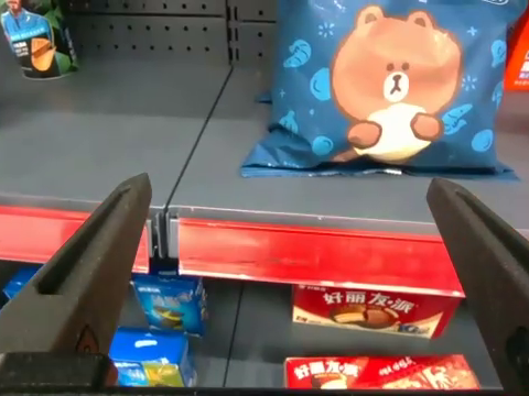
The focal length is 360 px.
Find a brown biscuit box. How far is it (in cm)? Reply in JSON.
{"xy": [393, 312], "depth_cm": 61.7}
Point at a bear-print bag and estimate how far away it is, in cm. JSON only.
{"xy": [386, 94], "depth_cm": 25.0}
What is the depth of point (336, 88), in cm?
24.6
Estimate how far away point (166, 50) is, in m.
0.479
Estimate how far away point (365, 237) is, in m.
0.243
